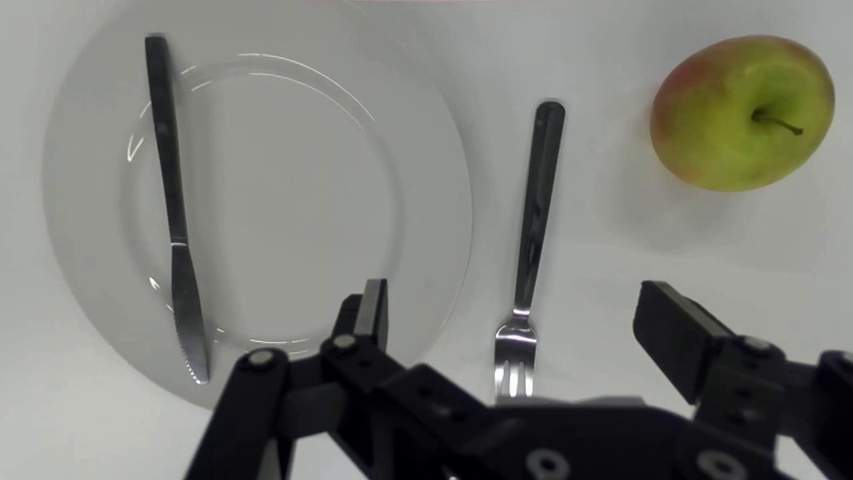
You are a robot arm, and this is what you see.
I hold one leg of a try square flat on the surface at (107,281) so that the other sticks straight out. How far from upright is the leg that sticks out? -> 20 deg
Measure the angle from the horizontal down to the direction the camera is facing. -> 78 deg
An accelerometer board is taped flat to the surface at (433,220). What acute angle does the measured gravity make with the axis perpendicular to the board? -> 17 deg
